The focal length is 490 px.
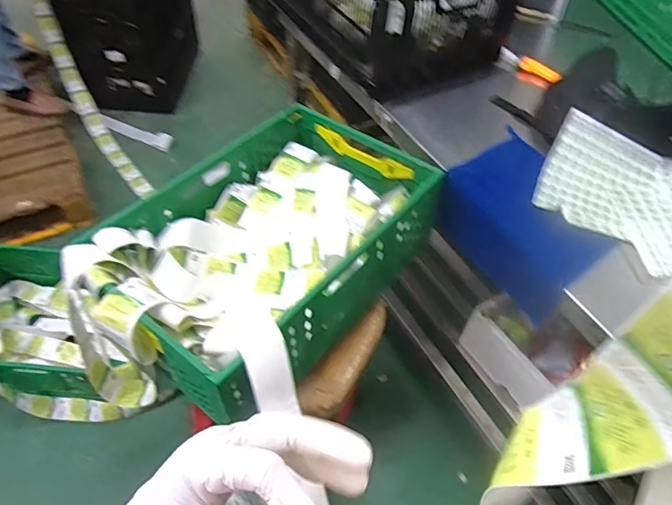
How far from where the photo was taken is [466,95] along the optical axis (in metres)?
1.19

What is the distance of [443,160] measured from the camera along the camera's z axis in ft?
3.42

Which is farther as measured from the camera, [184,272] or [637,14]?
[637,14]

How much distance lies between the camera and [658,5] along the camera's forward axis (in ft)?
4.49

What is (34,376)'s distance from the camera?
62.26 inches

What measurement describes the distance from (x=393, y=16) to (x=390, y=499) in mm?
1310

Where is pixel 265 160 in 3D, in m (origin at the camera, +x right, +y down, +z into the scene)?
(-0.171, -0.225, 1.192)

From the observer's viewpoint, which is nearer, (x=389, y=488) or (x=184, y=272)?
(x=184, y=272)

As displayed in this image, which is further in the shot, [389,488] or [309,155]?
[389,488]

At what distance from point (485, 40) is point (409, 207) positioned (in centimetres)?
52.8

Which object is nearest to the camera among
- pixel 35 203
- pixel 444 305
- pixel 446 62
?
pixel 446 62

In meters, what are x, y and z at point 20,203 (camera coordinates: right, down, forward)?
(-1.466, -0.228, 2.269)

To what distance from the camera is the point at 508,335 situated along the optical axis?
130.2cm

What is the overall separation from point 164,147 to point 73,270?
6.694 ft

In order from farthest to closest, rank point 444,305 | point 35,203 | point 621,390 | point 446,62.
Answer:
1. point 35,203
2. point 444,305
3. point 446,62
4. point 621,390

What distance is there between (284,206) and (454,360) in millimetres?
716

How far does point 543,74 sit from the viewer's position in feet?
4.19

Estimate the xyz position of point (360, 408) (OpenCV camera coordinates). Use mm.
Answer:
(81, 522, 1636)

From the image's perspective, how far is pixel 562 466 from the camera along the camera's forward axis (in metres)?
0.33

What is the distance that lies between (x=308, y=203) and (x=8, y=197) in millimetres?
1914

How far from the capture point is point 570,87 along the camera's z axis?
1.15 m

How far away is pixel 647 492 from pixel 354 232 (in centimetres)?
68.8

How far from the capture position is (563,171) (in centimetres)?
99.0
